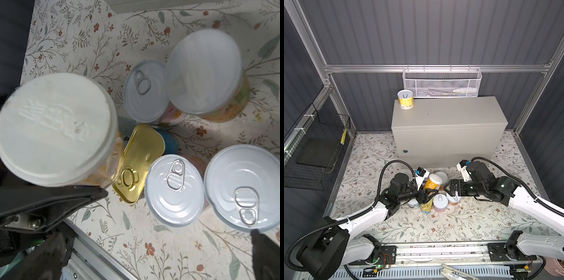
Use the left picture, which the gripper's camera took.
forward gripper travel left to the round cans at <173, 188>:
10.4 cm
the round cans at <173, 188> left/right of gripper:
right
